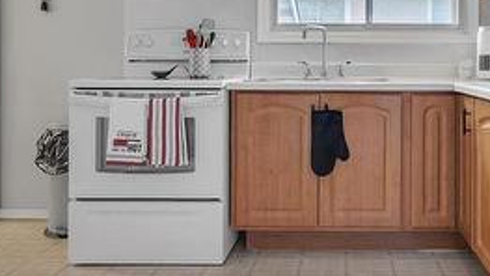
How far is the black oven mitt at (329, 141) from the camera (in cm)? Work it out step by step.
Edges: (325, 105), (325, 177)
Real size ≈ 35.7 cm
Apparent size = 177 - 105 = 72 px
Focal length ≈ 600 px
Distance = focal length · real size / apparent size = 600 · 35.7 / 72 = 297.5 cm
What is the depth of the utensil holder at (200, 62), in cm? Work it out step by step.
Edges: (198, 47), (198, 78)
Real size ≈ 18.4 cm
Apparent size = 78 - 47 = 31 px
Distance = focal length · real size / apparent size = 600 · 18.4 / 31 = 356.1 cm
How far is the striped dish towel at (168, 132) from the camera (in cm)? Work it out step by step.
Edges: (168, 96), (168, 168)
Real size ≈ 33.9 cm
Apparent size = 168 - 96 = 72 px
Distance = focal length · real size / apparent size = 600 · 33.9 / 72 = 282.5 cm
